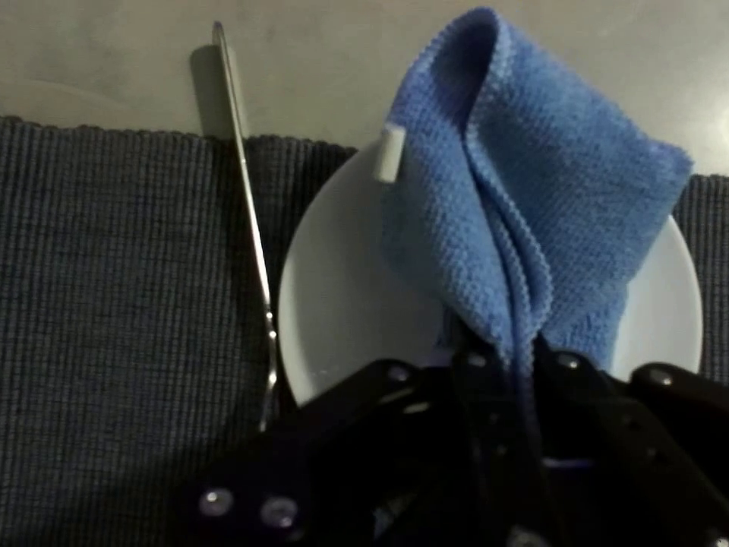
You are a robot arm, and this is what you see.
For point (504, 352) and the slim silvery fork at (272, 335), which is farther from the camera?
the slim silvery fork at (272, 335)
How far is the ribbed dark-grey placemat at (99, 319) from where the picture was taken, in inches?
7.8 in
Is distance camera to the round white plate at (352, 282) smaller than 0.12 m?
no
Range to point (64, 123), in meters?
0.209 m
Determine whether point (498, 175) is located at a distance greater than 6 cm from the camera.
yes
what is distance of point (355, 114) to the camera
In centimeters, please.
20.5 cm
